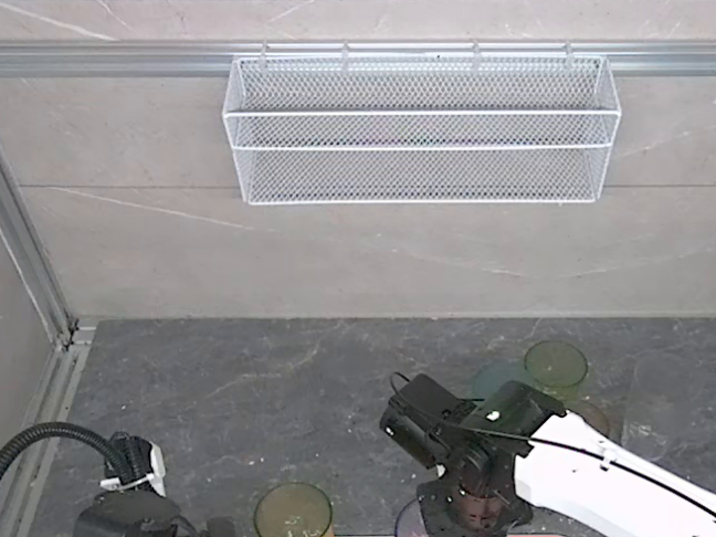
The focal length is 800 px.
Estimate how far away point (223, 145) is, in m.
0.895
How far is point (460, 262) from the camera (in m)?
1.189
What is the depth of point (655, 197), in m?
1.107
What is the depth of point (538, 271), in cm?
119.4
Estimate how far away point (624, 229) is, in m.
1.146
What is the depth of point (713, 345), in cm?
121.6
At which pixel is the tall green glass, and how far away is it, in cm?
(285, 509), 86.3 cm
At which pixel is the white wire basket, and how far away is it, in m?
(323, 145), 0.957 m
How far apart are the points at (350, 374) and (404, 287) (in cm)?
16.1
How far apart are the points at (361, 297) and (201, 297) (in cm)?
24.7
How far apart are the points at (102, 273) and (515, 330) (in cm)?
62.8
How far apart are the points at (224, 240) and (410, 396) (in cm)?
57.8
